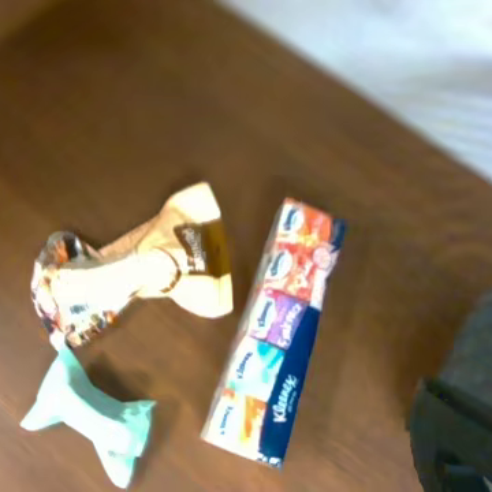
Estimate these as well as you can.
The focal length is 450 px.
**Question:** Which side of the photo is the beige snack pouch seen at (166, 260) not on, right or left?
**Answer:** Right

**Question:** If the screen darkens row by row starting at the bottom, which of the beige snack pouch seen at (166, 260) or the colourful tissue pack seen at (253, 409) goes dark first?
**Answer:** The colourful tissue pack

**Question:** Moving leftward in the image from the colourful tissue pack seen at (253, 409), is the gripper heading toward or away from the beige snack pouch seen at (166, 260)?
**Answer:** Toward

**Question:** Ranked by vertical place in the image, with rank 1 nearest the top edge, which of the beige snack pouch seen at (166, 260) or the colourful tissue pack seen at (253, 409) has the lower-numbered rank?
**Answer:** The beige snack pouch

